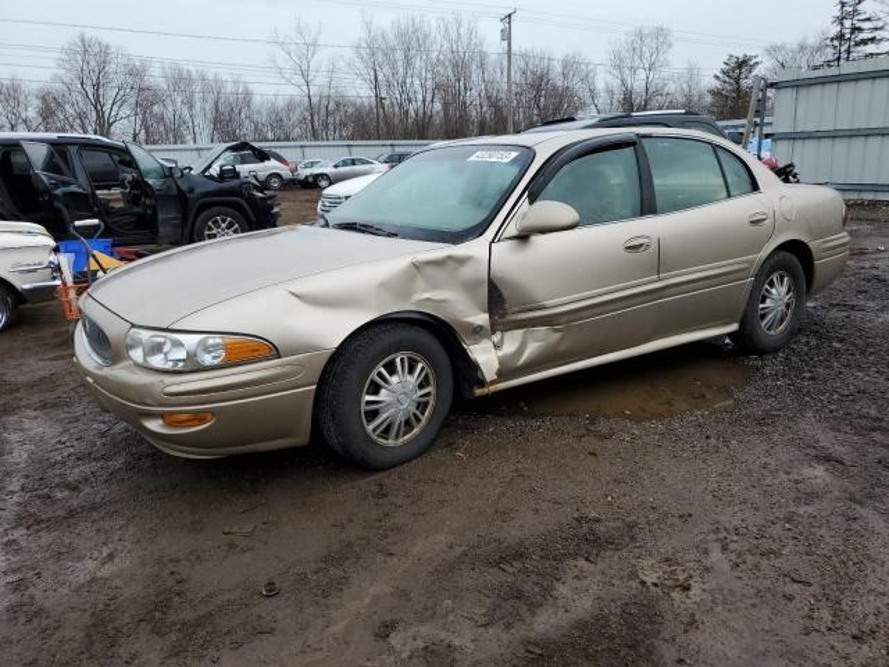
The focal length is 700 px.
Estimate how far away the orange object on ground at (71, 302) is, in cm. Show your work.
Opposite edges: (72, 284), (72, 321)
Actual size ≈ 30.6 cm
Size in the image = 321 - 284 = 37 px
Distance from the camera = focal length · actual size / size in the image = 700 · 30.6 / 37 = 578.9 cm
